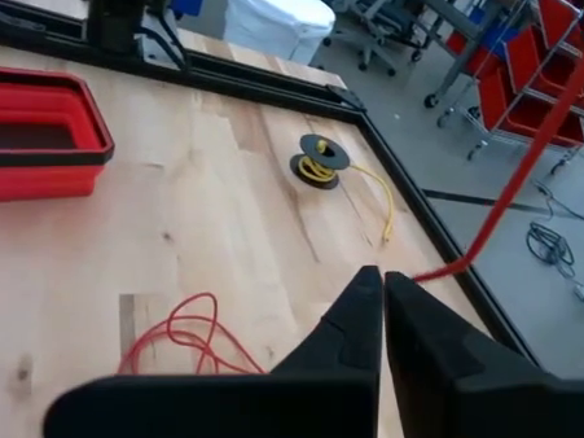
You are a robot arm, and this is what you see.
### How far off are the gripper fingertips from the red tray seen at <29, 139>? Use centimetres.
About 38.3 centimetres from the red tray seen at <29, 139>.

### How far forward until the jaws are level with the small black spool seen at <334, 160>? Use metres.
Something like 0.408 metres.

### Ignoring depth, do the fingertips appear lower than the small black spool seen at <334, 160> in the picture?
Yes.

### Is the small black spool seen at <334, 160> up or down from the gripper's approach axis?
In the tool frame, the vertical direction toward the small black spool seen at <334, 160> is down.

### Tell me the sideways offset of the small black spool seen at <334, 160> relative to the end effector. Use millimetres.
Something like 23 millimetres left.

